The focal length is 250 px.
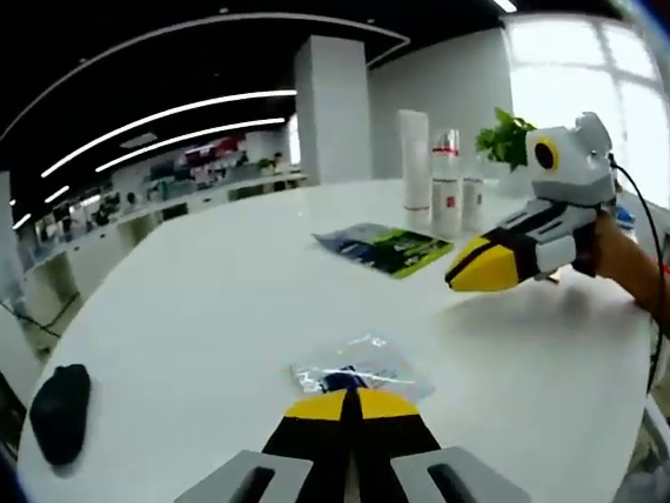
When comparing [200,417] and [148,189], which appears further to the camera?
[148,189]

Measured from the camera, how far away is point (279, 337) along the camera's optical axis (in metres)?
0.16

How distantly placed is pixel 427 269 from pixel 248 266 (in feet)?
0.67

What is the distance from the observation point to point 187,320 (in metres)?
0.19

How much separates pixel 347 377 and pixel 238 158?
5258mm

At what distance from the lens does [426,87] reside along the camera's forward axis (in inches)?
99.03

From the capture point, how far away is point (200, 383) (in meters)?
0.12

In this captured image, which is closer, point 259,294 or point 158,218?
point 259,294

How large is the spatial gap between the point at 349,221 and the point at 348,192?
1.336ft

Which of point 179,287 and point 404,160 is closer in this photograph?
point 179,287

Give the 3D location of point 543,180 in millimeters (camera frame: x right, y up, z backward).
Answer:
(177, 68, -152)

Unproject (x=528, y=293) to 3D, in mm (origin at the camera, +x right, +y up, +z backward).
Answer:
(179, -34, -178)

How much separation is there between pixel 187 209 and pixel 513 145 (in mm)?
2468

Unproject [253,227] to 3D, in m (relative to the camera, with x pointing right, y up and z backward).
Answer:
(-0.161, 0.049, -0.472)

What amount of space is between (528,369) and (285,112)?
5565mm

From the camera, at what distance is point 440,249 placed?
0.933 feet

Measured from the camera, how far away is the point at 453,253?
27.7 centimetres

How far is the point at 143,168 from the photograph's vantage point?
149.83 inches

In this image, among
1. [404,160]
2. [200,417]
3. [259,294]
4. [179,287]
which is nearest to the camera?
[200,417]

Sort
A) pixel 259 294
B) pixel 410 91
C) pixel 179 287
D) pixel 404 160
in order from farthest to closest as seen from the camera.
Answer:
pixel 410 91
pixel 404 160
pixel 179 287
pixel 259 294

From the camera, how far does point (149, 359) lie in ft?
0.45

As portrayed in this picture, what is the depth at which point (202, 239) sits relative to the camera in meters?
0.44

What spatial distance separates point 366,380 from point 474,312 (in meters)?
0.10
